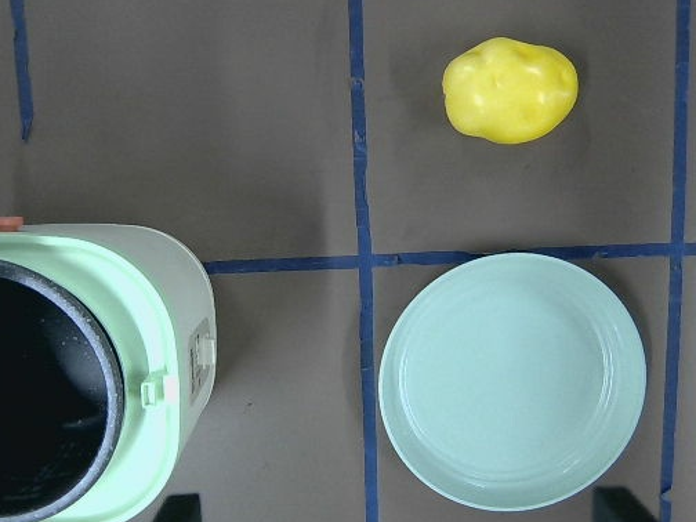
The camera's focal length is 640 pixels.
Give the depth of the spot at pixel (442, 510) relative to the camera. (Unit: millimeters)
517
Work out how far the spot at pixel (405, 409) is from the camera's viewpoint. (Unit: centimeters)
49.1
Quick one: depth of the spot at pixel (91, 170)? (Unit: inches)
18.9
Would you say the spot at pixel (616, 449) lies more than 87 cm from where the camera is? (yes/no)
No
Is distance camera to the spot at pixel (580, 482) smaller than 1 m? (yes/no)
Yes
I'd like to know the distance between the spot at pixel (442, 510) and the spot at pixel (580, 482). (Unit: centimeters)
11.1
